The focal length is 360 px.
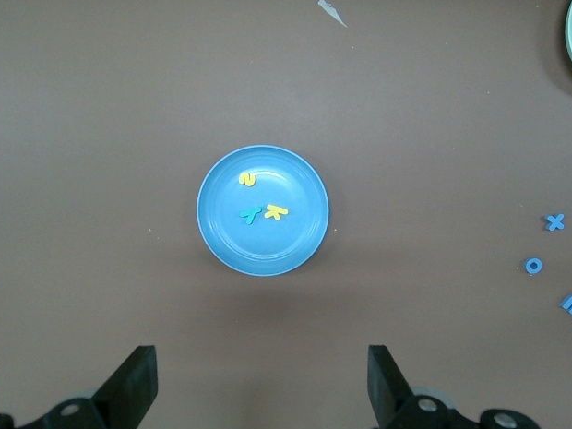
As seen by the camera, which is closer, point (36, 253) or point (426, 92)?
point (426, 92)

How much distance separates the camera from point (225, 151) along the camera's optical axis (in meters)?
0.550

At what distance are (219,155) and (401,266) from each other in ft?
1.094

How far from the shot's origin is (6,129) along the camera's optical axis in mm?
555

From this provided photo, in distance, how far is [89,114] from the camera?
0.549 m

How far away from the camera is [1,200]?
0.568 m

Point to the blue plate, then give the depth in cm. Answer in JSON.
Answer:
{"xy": [220, 243], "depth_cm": 55.3}

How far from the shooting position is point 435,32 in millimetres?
522

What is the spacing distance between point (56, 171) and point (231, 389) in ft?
1.488

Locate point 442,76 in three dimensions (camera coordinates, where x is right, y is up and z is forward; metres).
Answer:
(0.232, 0.205, 0.529)

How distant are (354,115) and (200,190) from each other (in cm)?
25.6

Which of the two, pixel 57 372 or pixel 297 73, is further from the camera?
pixel 57 372

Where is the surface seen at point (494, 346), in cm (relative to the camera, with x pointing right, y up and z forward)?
(34.0, -21.4, 57.4)

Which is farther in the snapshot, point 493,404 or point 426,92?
point 493,404

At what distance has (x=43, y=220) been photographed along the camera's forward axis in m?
0.570

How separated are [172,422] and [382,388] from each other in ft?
1.988

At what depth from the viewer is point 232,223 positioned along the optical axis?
1.820ft

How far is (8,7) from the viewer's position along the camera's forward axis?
0.534m
